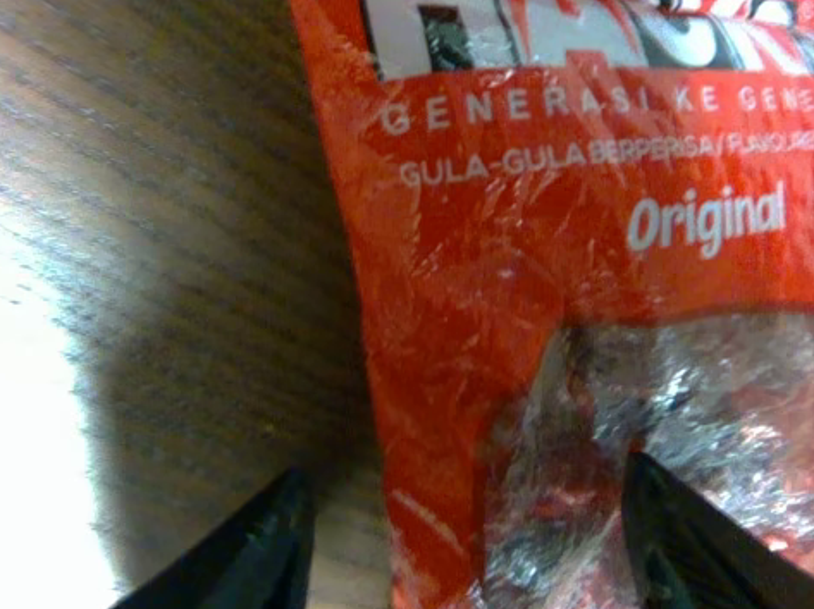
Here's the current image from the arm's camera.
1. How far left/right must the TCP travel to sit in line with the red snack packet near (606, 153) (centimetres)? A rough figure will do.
2 centimeters right
